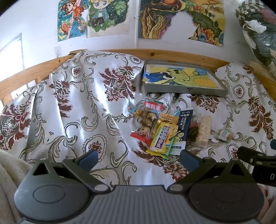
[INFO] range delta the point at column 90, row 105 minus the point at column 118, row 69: -5 inches
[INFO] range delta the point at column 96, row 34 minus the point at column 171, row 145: 12 inches
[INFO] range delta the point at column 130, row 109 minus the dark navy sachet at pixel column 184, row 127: 3 inches
